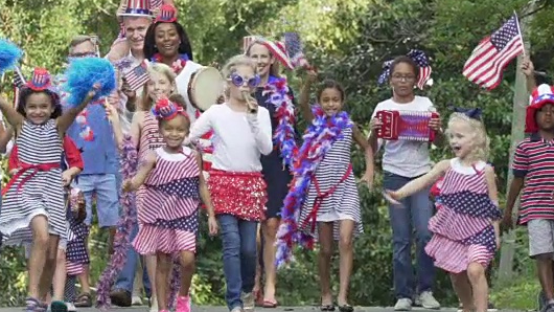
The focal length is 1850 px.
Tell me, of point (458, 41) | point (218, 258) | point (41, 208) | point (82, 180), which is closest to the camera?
point (41, 208)

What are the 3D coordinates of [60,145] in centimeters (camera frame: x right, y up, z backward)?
(-153, 8, -1306)

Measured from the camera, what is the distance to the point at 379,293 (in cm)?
3206

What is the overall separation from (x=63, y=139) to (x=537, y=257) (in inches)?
146

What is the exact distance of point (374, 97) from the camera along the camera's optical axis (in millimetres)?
32106

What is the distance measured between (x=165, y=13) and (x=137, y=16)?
1.96 feet

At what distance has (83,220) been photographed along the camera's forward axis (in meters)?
14.1

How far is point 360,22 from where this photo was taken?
3369 centimetres

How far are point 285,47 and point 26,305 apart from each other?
402 cm

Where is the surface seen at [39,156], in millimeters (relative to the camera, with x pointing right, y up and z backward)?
(-1658, -4, -12922)

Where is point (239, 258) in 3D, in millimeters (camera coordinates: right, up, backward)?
(-273, -750, -13632)

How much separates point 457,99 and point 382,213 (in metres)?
2.24

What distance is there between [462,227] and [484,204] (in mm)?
225

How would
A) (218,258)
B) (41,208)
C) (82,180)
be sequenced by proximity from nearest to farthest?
1. (41,208)
2. (82,180)
3. (218,258)

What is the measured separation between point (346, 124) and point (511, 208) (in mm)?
1794

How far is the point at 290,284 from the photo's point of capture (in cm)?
3204

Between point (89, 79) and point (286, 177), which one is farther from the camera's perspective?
point (286, 177)

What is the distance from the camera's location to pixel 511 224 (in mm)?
14105

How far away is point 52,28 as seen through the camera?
98.1 ft

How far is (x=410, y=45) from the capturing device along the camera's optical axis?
32657mm

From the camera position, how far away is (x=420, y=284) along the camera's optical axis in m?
15.6

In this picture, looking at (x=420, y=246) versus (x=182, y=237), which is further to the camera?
(x=420, y=246)

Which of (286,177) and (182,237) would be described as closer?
(182,237)
